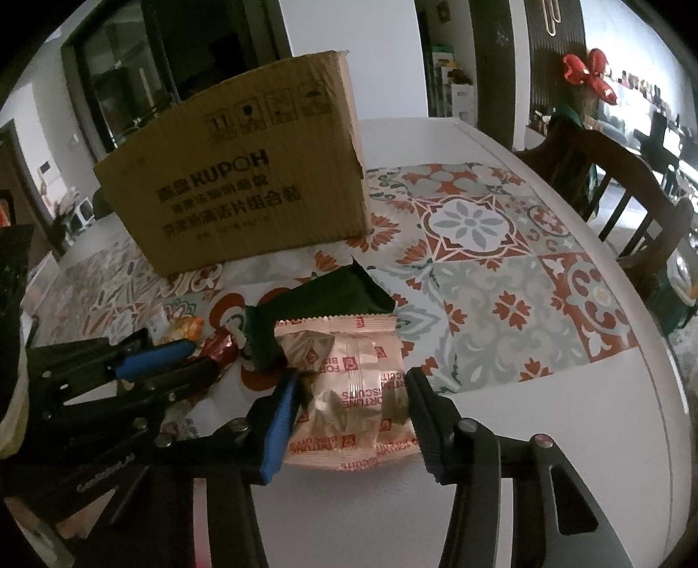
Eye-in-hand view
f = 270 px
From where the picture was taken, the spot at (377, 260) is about 20.0cm away.
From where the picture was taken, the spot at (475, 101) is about 233.1cm away.
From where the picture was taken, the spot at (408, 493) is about 9.9cm away.
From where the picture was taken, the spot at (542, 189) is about 23.7cm away.
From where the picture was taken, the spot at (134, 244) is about 33.8cm away.
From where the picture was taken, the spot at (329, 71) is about 11.4cm away.
